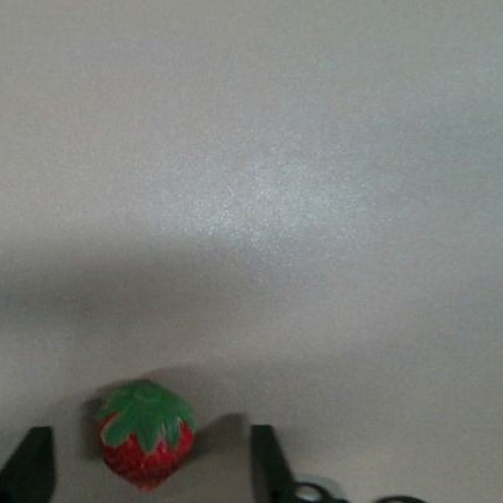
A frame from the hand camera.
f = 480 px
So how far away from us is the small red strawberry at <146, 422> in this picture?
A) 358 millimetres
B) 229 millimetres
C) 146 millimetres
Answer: C) 146 millimetres
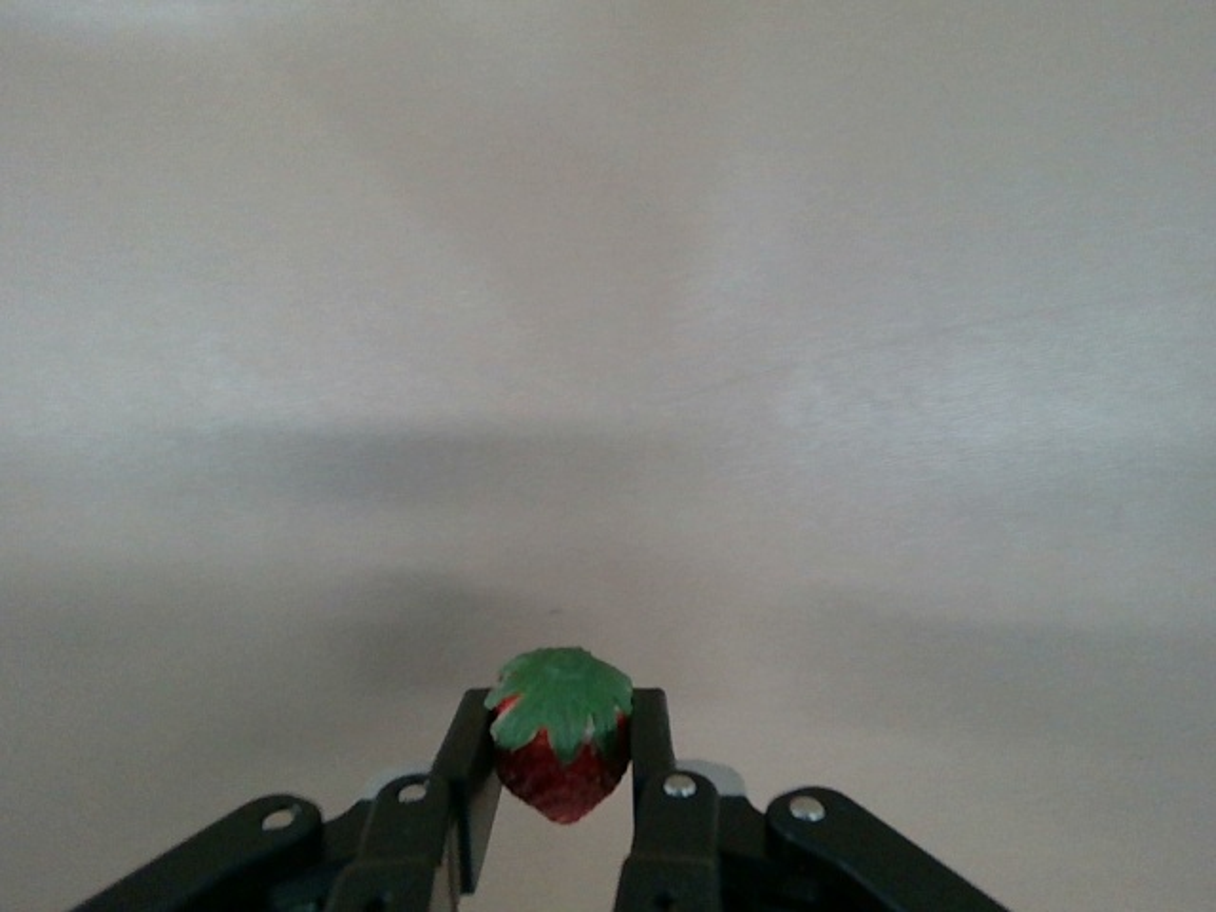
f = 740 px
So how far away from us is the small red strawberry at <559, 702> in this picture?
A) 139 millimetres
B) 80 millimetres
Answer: A) 139 millimetres
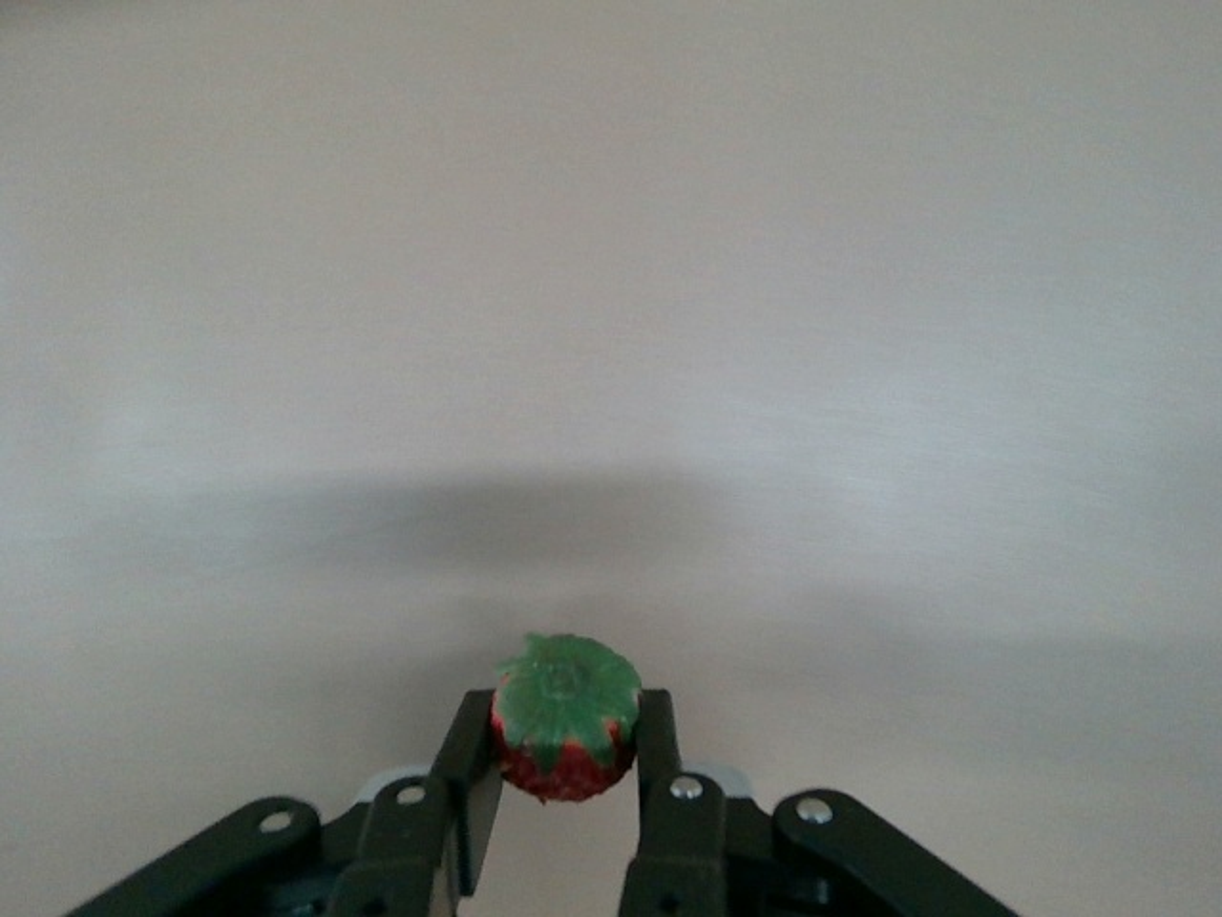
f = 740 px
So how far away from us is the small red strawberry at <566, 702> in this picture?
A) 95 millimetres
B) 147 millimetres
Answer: B) 147 millimetres
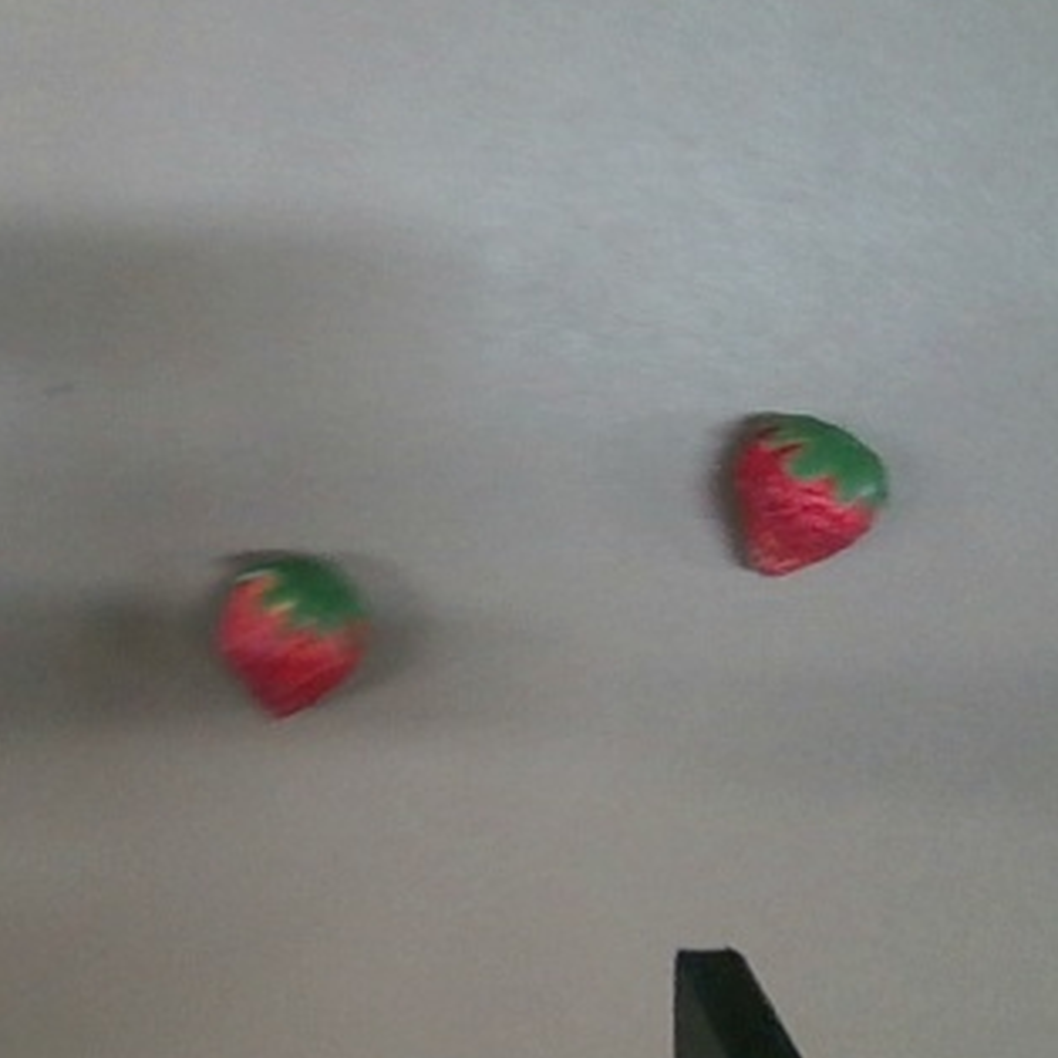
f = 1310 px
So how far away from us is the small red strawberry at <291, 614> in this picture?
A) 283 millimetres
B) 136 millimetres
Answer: A) 283 millimetres
